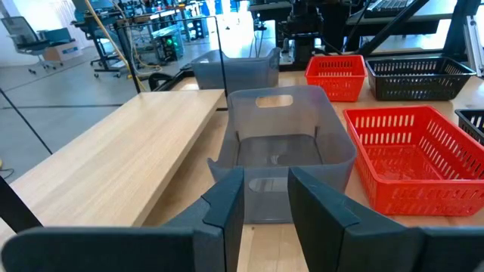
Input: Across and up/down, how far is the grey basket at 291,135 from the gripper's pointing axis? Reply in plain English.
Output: Move the gripper 6.9 centimetres to the right and 8.1 centimetres down.
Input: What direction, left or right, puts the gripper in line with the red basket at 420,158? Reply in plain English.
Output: I'd say right.
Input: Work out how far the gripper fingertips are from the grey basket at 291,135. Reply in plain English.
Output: roughly 31.4 centimetres
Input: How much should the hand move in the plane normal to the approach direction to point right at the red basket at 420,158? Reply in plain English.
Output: To line the gripper up with the red basket at 420,158 in its own frame, it should move 22.6 centimetres to the right and 8.0 centimetres down.
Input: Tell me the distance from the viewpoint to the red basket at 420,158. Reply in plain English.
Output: Maybe 32.4 centimetres.
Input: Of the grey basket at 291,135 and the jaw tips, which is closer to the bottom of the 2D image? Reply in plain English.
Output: The jaw tips are nearer the bottom of the 2D image than the grey basket at 291,135.
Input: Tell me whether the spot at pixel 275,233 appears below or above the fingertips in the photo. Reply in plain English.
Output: In the photo, the spot at pixel 275,233 is below the fingertips.
